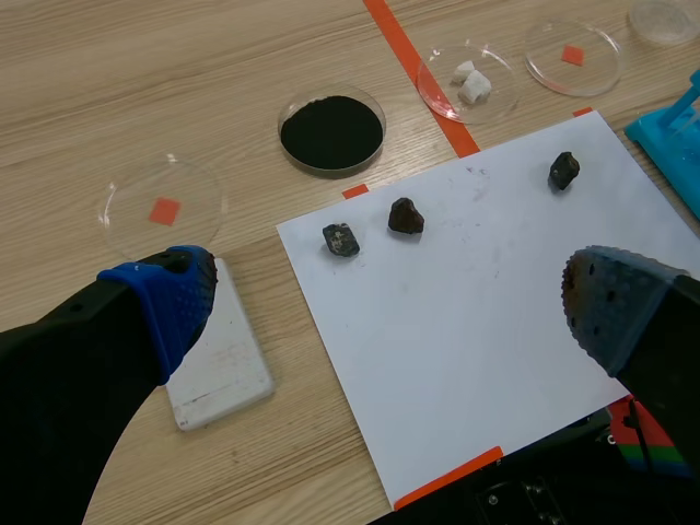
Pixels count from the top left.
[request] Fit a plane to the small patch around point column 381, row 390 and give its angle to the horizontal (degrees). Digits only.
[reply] 2
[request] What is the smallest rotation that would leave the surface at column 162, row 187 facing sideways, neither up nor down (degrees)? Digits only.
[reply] 90
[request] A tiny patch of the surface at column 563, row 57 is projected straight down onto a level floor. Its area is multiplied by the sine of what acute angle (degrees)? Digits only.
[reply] 90
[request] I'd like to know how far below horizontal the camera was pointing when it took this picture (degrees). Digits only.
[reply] 67
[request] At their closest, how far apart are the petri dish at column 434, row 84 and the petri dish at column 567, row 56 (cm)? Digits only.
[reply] 1.8
